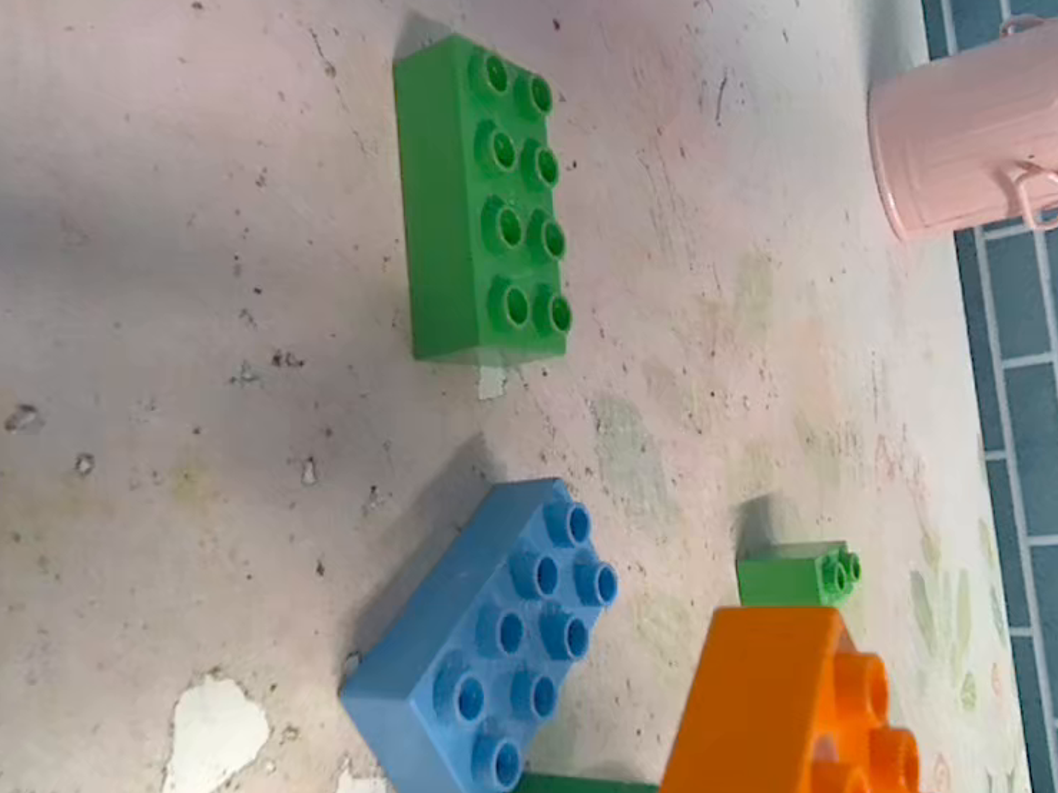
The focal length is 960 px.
* **the green brick @ <490, 311> length:** 65mm
* **the green brick @ <490, 311> physical width:** 34mm
* **the lego @ <453, 692> vs the green brick @ <490, 311> nearer:** The lego
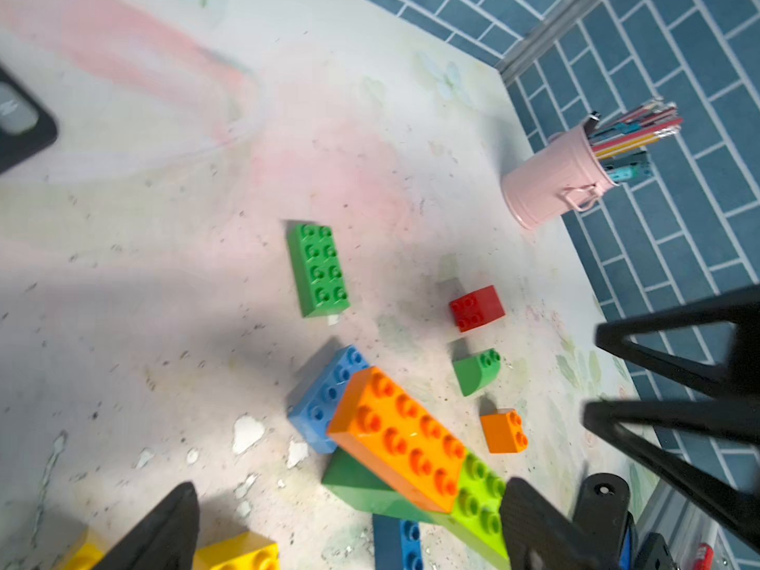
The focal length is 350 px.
* **the green brick @ <311, 240> vs the long blue brick @ <311, 414> nearer:** The long blue brick
